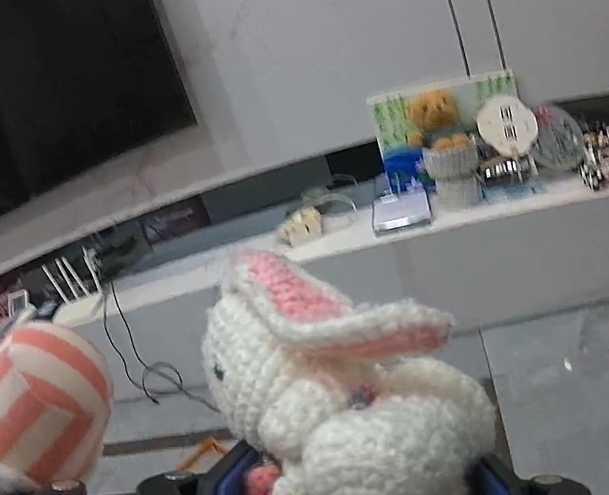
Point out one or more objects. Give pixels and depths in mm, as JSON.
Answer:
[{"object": "crocheted rabbit", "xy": [348, 410], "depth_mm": 106}, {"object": "dark television", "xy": [33, 92], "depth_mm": 1336}]

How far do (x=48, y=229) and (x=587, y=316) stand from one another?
5.569ft

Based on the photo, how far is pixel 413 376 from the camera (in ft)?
0.37

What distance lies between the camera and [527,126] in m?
1.23

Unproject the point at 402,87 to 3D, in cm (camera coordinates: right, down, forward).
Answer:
(24.9, -43.3, 132.1)

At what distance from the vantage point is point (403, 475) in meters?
0.09

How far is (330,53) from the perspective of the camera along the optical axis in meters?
1.30

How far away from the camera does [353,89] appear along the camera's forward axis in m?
1.34

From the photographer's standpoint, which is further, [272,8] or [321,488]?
[272,8]

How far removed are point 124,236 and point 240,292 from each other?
157.6 centimetres

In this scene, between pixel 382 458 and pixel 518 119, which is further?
pixel 518 119

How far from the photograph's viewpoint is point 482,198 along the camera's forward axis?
1247 mm

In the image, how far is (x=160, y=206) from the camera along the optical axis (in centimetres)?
156.8

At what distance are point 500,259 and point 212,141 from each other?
0.85 meters

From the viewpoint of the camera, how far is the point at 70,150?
1.40 meters

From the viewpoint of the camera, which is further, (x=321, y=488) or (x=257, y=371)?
(x=257, y=371)

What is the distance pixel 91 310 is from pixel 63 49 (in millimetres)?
782

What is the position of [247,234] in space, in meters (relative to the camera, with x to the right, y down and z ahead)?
(-0.179, -0.044, 1.618)
